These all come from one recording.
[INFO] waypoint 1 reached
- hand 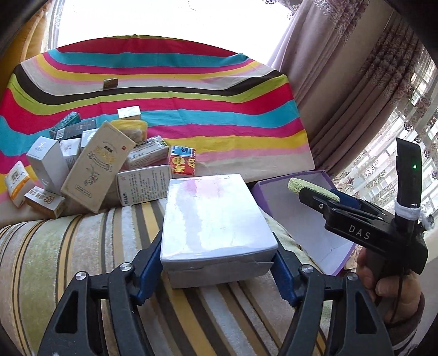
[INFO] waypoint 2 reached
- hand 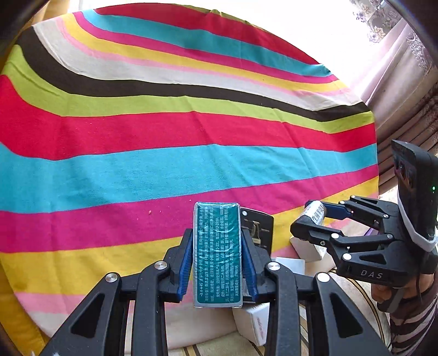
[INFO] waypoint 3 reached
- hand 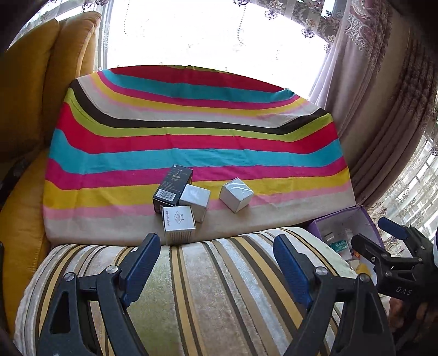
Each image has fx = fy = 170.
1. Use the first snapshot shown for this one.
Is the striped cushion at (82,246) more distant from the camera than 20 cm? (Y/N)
N
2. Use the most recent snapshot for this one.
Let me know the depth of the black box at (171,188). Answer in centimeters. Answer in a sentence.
Measured from the camera, the black box at (171,188) is 25.1 cm away.
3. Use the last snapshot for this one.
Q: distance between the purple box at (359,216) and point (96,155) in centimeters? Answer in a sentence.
Going straight from the purple box at (359,216) to point (96,155) covers 78.0 cm.
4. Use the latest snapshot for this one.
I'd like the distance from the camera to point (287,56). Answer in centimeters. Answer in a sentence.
Relative to the camera, point (287,56) sits at a depth of 54.0 cm.
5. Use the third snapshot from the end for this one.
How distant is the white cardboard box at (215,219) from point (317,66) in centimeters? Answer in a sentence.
The vector from point (317,66) to the white cardboard box at (215,219) has a length of 75.3 cm.
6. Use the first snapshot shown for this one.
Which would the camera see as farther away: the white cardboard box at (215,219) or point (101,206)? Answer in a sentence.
Of the white cardboard box at (215,219) and point (101,206), the one sitting further away is point (101,206).
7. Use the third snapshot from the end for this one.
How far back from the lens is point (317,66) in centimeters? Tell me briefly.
Looking through the camera, point (317,66) is about 45.9 cm away.
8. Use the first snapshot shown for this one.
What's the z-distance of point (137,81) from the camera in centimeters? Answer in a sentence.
Seen from the camera, point (137,81) lies at a depth of 40.6 cm.
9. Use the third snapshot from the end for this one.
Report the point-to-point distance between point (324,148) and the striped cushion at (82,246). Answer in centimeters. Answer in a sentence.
In the real scene, point (324,148) and the striped cushion at (82,246) are separated by 117.9 cm, point to point.
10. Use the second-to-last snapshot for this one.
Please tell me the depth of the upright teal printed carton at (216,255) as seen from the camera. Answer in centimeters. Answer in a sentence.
From the lens, the upright teal printed carton at (216,255) is about 9.6 cm away.
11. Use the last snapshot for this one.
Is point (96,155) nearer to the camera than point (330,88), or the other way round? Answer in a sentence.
Of point (330,88) and point (96,155), the lower depth value goes to point (96,155).
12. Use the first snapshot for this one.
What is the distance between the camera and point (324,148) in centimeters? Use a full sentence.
The distance between the camera and point (324,148) comes out to 90.3 cm.
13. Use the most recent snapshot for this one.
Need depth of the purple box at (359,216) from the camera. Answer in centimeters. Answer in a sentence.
The purple box at (359,216) appears at a camera distance of 41.1 cm.
